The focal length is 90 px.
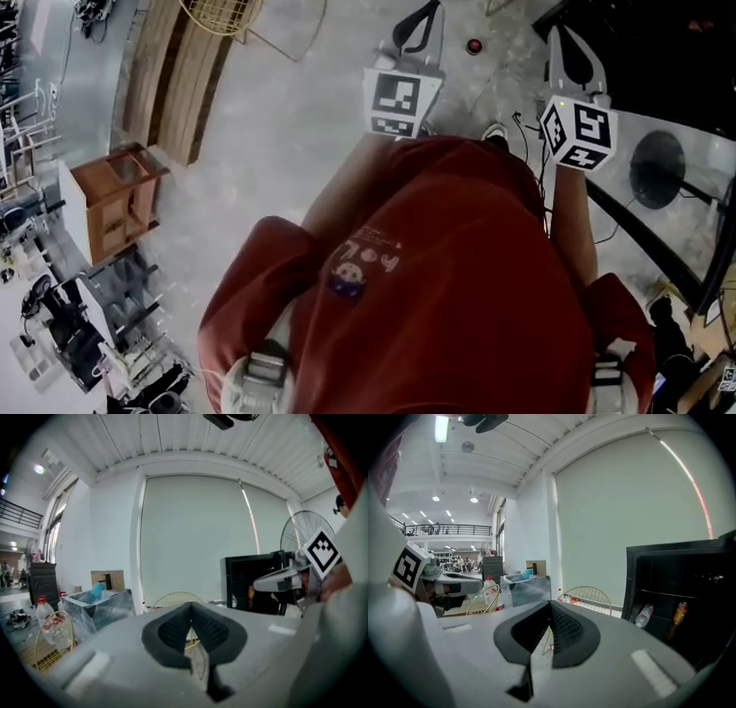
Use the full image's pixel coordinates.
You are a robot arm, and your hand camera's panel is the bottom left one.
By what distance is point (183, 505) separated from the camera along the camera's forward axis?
3.711 ft

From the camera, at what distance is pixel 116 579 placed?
788 mm

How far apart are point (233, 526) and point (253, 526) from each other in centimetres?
42.8

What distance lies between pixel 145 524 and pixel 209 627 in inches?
51.76

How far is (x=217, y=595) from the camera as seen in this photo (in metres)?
1.098

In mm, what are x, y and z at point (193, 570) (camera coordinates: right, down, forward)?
(60, 143, 1094)

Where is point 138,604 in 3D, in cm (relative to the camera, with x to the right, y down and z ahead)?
(-59.7, 54.1, 86.8)

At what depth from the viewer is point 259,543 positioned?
1.177 metres

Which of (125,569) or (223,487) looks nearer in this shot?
(125,569)

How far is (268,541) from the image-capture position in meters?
1.190

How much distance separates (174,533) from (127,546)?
0.597m

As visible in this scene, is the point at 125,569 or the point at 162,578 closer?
the point at 125,569

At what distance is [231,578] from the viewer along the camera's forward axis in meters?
0.474

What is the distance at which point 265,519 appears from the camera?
1.216 metres

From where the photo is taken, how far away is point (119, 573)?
31.68 inches

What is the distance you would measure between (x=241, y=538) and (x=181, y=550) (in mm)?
890

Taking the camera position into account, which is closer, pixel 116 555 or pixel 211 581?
pixel 116 555
